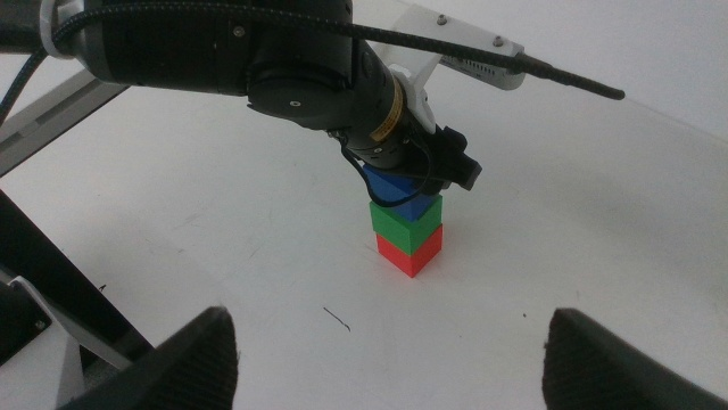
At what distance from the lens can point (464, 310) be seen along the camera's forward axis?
20.25 inches

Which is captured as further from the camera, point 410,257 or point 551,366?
point 410,257

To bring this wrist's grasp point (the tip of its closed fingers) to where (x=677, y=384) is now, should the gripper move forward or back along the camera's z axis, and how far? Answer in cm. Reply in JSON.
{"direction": "back", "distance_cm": 3.6}

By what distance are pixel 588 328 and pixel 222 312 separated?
76 millimetres

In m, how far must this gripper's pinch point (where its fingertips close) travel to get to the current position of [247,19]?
0.16

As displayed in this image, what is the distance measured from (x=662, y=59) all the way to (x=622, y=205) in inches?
7.25

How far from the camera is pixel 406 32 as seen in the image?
0.35 metres

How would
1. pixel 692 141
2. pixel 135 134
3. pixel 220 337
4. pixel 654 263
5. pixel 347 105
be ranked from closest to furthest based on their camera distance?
pixel 220 337, pixel 347 105, pixel 654 263, pixel 692 141, pixel 135 134

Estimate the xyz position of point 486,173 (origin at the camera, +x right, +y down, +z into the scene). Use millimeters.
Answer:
(154, -41, 612)

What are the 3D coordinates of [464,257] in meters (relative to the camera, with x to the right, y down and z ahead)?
(0.116, 0.053, 0.549)

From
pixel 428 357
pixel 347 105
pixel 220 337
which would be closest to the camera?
pixel 220 337

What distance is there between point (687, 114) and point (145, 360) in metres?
0.70

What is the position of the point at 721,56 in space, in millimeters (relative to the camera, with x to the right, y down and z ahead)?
(394, -163, 553)

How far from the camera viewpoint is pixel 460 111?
2.215 feet

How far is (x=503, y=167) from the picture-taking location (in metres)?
0.61

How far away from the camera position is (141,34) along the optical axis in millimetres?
221

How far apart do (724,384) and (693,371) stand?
26mm

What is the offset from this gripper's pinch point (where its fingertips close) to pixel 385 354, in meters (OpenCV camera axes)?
(0.020, 0.109, 0.377)

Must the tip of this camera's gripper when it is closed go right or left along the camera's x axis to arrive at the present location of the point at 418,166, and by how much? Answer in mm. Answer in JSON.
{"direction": "right", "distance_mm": 37}

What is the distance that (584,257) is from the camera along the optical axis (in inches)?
21.11

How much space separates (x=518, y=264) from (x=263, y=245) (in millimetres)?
278

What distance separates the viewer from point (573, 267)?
531 millimetres

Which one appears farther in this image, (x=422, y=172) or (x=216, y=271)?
(x=216, y=271)

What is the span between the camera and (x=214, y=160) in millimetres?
666

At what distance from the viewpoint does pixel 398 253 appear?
20.49 inches

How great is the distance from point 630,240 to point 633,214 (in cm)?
3.5

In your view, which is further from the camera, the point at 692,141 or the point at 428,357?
the point at 692,141
